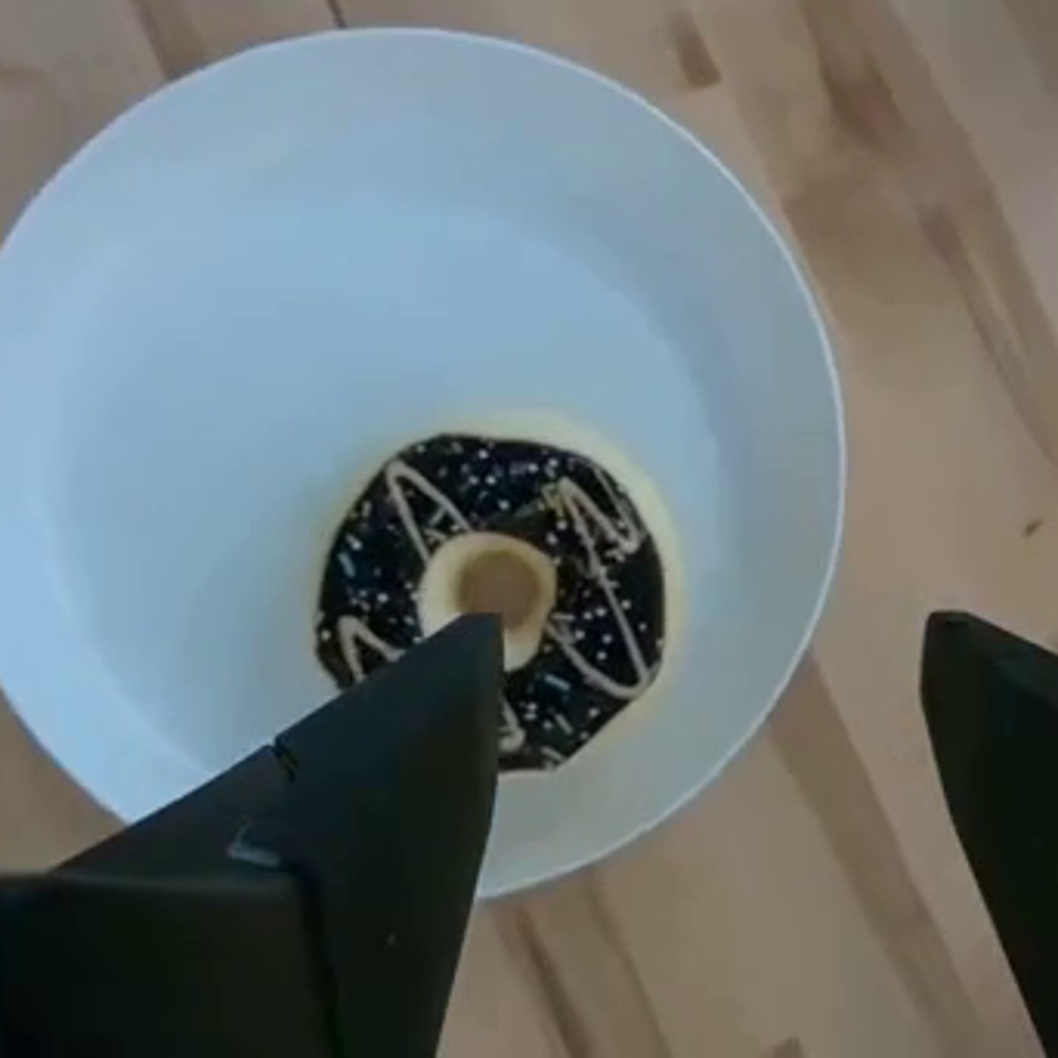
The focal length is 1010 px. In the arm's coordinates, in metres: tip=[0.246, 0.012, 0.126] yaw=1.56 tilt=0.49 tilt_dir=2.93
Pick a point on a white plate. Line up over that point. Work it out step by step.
White plate: pixel (122, 348)
Spot straight below the gripper: (638, 644)
Gap right in the picture ~ -0.116 m
Gap up in the picture ~ 0.066 m
Picture right, in the arm's axes = (cos(yaw), sin(yaw)) = (cos(1.56), sin(1.56)) = (0.011, 1.000)
Picture up, in the arm's axes = (-sin(yaw), cos(yaw)) = (-1.000, 0.011)
Move = gap right * picture right + gap up * picture up = -0.116 * (0.011, 1.000) + 0.066 * (-1.000, 0.011) = (-0.067, -0.115) m
New position = tip + move = (0.246, 0.012) + (-0.067, -0.115) = (0.179, -0.103) m
Distance to move = sqrt((-0.067)**2 + (-0.115)**2) = 0.133 m
Already lined up (within 0.02 m)? 0.133 >= 0.02, so no
